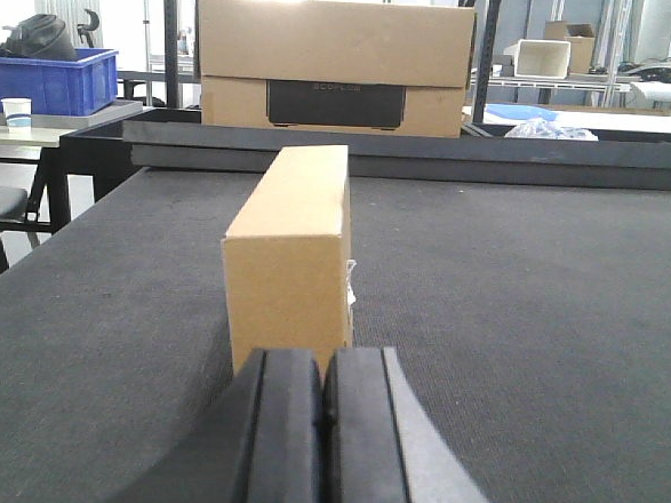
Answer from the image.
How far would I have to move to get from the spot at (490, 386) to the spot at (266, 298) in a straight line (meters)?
0.234

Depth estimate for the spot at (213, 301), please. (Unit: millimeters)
526

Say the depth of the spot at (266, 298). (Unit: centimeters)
25.9

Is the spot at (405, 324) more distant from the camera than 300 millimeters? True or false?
true

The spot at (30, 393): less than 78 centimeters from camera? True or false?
true

